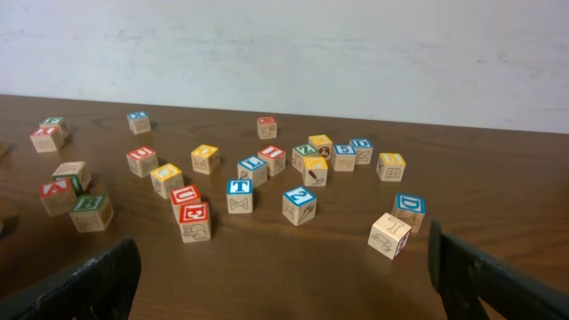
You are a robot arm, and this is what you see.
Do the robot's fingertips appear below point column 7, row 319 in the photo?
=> nope
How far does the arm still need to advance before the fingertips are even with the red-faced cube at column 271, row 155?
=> 30.8 centimeters
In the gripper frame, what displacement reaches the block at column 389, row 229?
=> 11.1 centimeters to the right / 12.0 centimeters down / 17.0 centimeters forward
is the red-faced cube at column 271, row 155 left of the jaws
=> yep
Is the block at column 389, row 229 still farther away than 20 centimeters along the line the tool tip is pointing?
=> nope
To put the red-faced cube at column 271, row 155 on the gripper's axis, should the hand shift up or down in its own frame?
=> down
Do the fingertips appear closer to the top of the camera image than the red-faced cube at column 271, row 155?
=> nope
